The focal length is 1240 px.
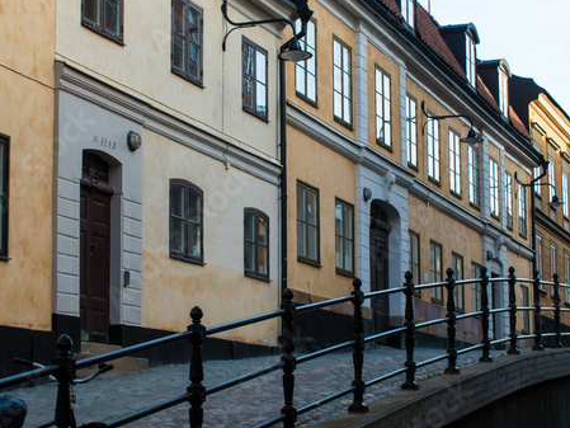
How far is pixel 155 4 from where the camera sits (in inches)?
711

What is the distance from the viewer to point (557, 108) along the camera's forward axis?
4502cm

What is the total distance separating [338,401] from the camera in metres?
11.7

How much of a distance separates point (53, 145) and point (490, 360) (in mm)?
6045

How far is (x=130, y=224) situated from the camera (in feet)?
56.2

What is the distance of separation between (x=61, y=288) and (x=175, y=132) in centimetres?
385

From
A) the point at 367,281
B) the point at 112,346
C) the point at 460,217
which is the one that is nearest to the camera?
the point at 112,346

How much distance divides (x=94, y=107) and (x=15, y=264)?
109 inches

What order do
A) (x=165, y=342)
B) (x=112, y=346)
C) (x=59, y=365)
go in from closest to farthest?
1. (x=59, y=365)
2. (x=165, y=342)
3. (x=112, y=346)

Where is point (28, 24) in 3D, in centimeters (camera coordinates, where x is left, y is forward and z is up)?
(310, 1506, 229)

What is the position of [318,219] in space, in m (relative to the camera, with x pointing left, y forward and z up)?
(-0.62, 23.37, -0.10)

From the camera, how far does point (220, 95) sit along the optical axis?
65.1 feet

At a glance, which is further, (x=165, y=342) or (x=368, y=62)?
(x=368, y=62)

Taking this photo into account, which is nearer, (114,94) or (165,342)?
(165,342)

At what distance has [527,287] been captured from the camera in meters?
38.5

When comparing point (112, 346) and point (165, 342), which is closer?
point (165, 342)

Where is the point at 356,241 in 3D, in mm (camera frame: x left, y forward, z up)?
(-1450, 25230, -570)

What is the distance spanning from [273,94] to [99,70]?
18.8 ft

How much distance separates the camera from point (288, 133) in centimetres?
2220

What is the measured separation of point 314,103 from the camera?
23343mm

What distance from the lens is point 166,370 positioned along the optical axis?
16769mm

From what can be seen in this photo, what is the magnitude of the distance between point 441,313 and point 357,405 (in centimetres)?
2017

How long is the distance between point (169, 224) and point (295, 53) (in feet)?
11.1
